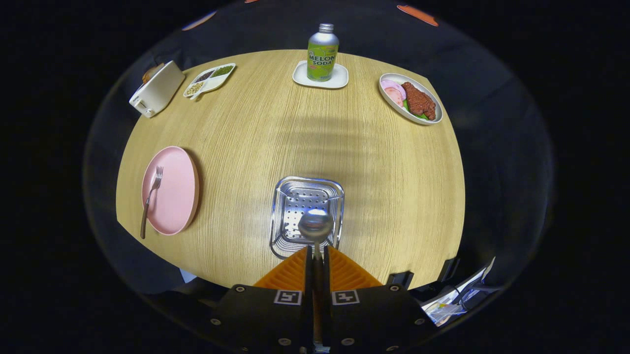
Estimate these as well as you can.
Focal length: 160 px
Find the depth of pixel (x=253, y=256).
Answer: Maybe 243mm.
Find the depth of the desk @ (x=344, y=147).
Answer: Maybe 284mm.
Find the depth of pixel (x=331, y=66).
Answer: Maybe 263mm.
Find the depth of pixel (x=326, y=193).
Answer: Maybe 262mm.
Find the depth of pixel (x=356, y=182).
Answer: Maybe 273mm.
